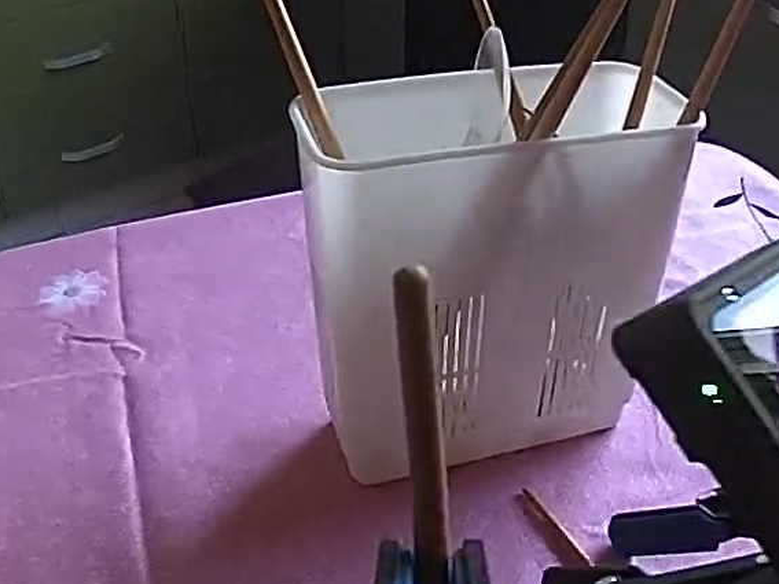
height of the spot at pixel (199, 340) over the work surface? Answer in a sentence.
Relative to the work surface, the height of the spot at pixel (199, 340) is 0.0 inches.

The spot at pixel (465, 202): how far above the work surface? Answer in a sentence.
Measured up from the work surface, the spot at pixel (465, 202) is at 5.4 inches.

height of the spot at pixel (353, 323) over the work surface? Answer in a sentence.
Relative to the work surface, the height of the spot at pixel (353, 323) is 3.6 inches.

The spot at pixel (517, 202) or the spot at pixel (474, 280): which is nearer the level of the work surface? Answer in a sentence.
The one that's lower is the spot at pixel (474, 280).

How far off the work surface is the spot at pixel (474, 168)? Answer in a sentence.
Relative to the work surface, the height of the spot at pixel (474, 168) is 5.9 inches.

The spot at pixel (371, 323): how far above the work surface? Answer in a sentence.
Relative to the work surface, the height of the spot at pixel (371, 323) is 3.6 inches.

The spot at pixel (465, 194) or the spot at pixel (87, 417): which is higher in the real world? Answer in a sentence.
The one that's higher is the spot at pixel (465, 194).

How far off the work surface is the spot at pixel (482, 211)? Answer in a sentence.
Relative to the work surface, the height of the spot at pixel (482, 211) is 5.2 inches.

